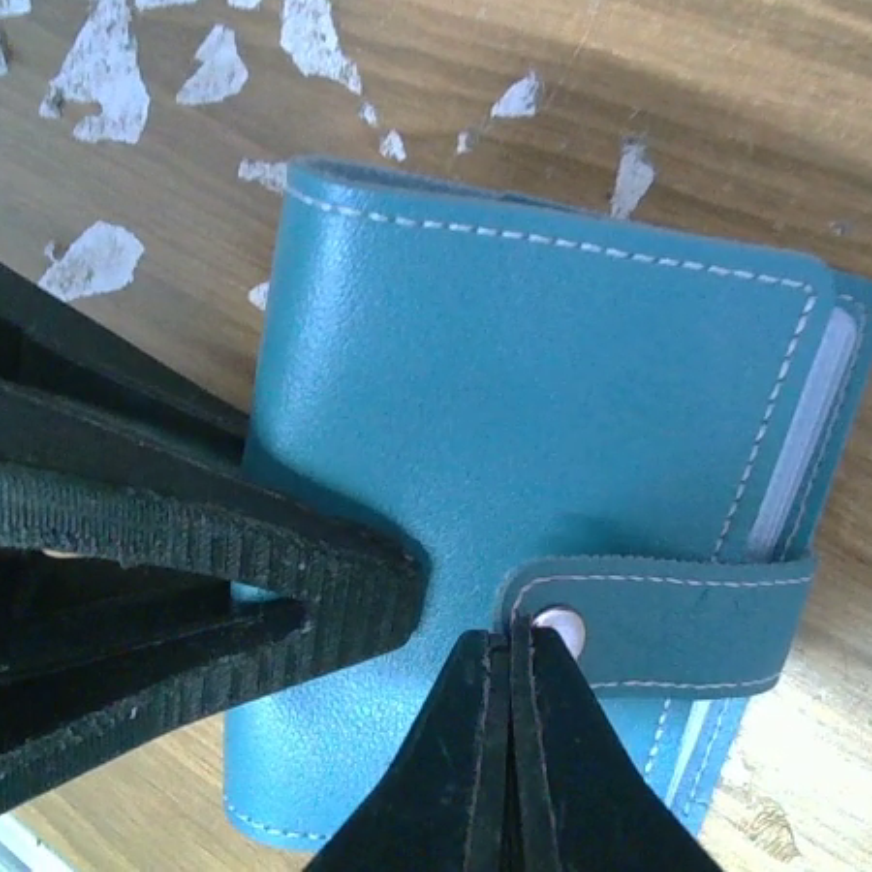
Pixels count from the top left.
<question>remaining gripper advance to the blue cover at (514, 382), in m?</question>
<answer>0.013 m</answer>
